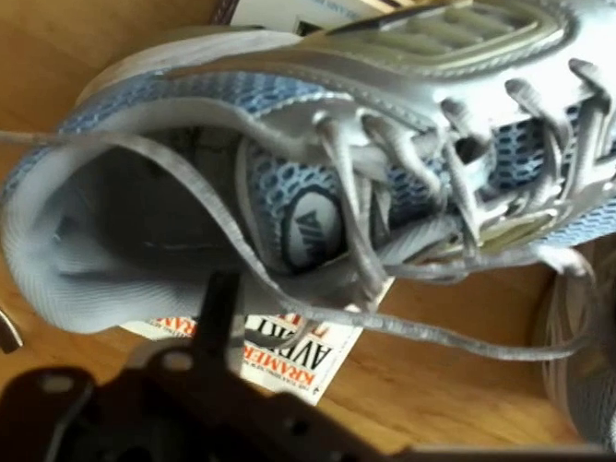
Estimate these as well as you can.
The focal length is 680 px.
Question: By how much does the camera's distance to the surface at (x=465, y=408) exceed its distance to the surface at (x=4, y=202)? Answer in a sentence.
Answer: The surface at (x=465, y=408) is farther from the camera than the surface at (x=4, y=202) by 20.1 cm.

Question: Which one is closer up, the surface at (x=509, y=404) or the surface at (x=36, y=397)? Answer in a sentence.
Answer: Checking the surface at (x=509, y=404) against the surface at (x=36, y=397), the one with less depth is the surface at (x=36, y=397).

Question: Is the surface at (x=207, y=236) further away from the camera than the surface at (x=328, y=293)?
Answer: Yes.

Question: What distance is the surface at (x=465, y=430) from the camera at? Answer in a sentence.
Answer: The distance between the lens and the surface at (x=465, y=430) is 38.4 cm.

